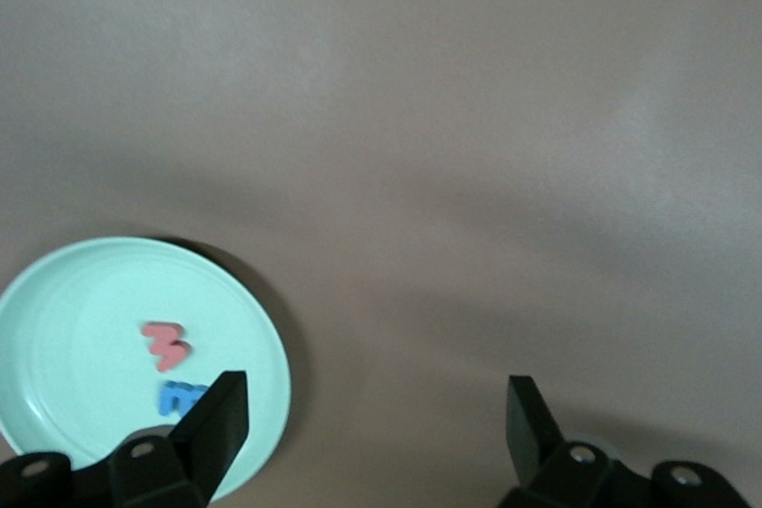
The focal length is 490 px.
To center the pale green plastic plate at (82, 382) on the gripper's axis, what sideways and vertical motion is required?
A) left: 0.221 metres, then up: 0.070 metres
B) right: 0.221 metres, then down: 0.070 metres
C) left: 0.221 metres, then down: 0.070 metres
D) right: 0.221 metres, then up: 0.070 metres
C) left: 0.221 metres, then down: 0.070 metres
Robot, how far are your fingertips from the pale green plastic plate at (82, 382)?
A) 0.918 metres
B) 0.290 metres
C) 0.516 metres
B) 0.290 metres
